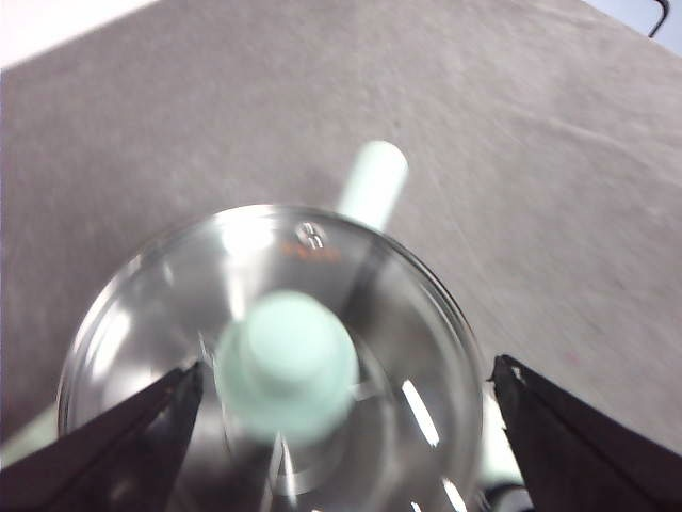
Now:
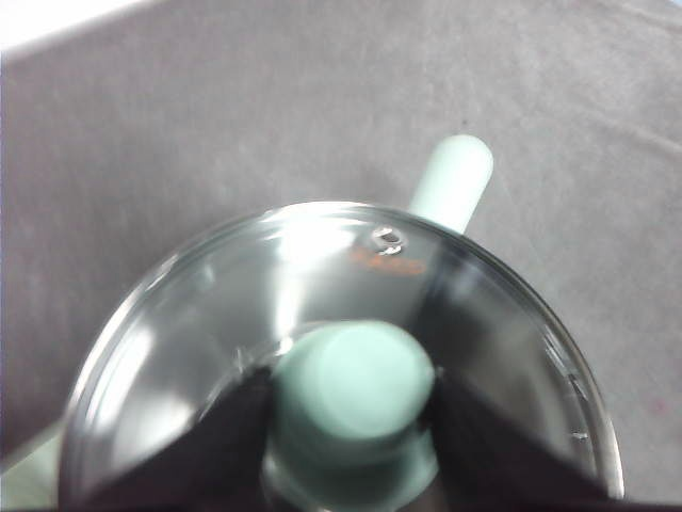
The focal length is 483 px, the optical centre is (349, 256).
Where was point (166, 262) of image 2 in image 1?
[130, 263]
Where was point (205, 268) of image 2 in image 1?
[163, 267]
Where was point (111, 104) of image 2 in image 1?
[70, 128]
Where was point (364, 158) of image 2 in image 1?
[308, 162]
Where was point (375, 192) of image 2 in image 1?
[319, 192]
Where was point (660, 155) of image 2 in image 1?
[571, 141]
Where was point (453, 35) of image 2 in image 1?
[384, 44]
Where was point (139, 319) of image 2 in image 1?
[110, 308]
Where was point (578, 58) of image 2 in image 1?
[497, 57]
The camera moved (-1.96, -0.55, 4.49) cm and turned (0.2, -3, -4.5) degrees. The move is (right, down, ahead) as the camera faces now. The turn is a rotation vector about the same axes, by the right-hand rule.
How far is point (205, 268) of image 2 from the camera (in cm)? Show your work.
In image 1: (163, 267)
Lens distortion: small
Corrected for the turn = (163, 267) rotated by (-0.2, 3, 4.5) degrees = (191, 255)
Parallax in x = 191 - 205 = -14 px
Pixels from centre = 191 - 349 = -158 px
Depth = (focal length × move right - pixels from centre × move ahead) / parallax = (483 × (-1.96) - (-158) × 4.49) / (-14) = (-946.68 - (-709.42)) / (-14) = -237.26 / (-14) = 16.9 cm
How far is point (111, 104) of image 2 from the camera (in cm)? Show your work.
In image 1: (70, 128)
Lens distortion: small
Corrected for the turn = (70, 128) rotated by (-0.2, 3, 4.5) degrees = (113, 113)
Parallax in y = 113 - 104 = 9 px, too small to triangulate
Depth by eye ≈ 37.5 cm
